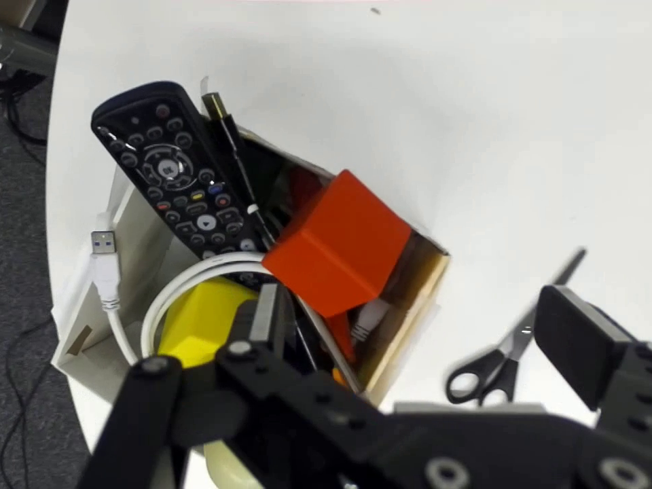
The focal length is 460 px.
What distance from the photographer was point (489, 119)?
1.082ft

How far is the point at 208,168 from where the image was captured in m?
0.241

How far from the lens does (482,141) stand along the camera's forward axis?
13.10 inches

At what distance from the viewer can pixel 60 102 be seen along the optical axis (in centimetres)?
35.9

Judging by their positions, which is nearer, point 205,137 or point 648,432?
point 648,432

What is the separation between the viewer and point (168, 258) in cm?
36.7

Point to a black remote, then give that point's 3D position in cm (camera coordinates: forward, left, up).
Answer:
(166, 167), at (23.5, 8.1, 3.9)

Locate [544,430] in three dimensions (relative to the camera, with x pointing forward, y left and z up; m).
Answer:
(0.086, -0.040, -0.034)

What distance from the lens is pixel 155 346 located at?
0.995ft

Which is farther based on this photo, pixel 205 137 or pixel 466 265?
pixel 466 265

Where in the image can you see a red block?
(341,244)

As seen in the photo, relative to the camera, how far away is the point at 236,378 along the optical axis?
0.103 m

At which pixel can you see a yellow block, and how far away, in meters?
(198, 325), 0.265 meters

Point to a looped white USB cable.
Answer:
(105, 276)

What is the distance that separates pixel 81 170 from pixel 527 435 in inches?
14.78

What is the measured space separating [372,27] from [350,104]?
0.054 metres

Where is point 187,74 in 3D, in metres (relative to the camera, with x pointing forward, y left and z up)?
(0.346, 0.104, 0.128)

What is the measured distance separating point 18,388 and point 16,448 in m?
0.182

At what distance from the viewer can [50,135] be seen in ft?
1.194

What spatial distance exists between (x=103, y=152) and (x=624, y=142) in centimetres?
38.1

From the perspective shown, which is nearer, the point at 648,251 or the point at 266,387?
the point at 266,387
